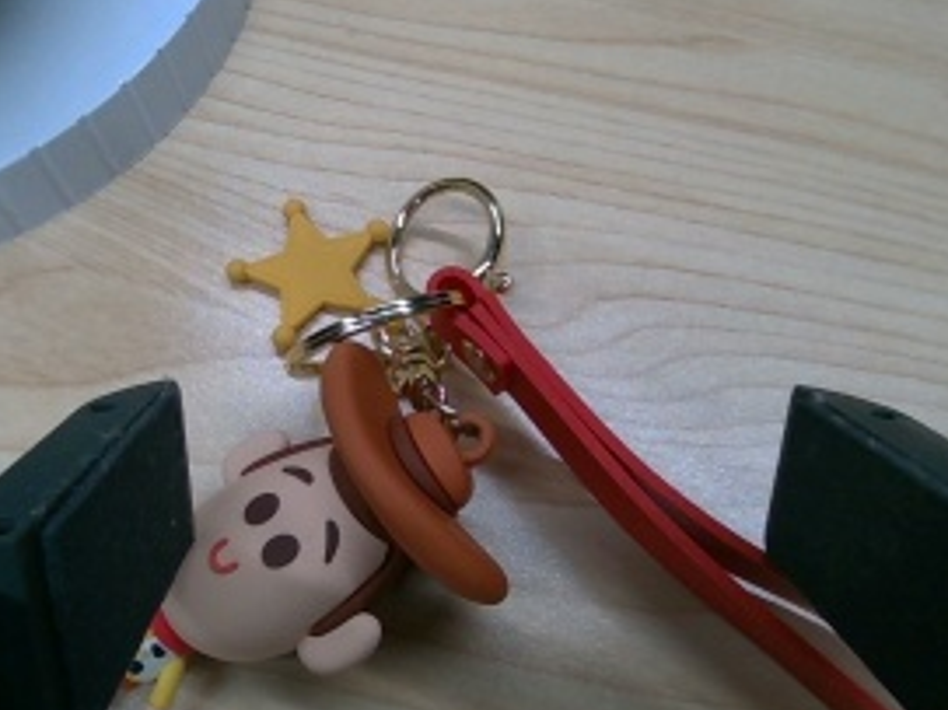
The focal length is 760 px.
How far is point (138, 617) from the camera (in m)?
0.076
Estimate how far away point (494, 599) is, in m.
0.096
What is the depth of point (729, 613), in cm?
10.6
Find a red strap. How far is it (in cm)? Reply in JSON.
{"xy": [683, 536], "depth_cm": 10.2}
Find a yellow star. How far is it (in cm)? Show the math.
Position in the image: (309, 271)
Edges: (275, 289), (380, 220)
Size in the image = √((380 − 275)² + (289 − 220)²) = 126 px
Actual size ≈ 2.3 cm
Distance from the camera = focal length × actual size ÷ size in the image = 760 × 2.3 ÷ 126 = 13.9 cm
